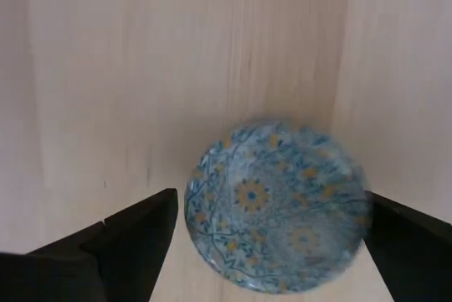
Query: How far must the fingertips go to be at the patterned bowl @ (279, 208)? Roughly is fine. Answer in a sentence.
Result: The distance from the fingertips to the patterned bowl @ (279, 208) is 2 cm.
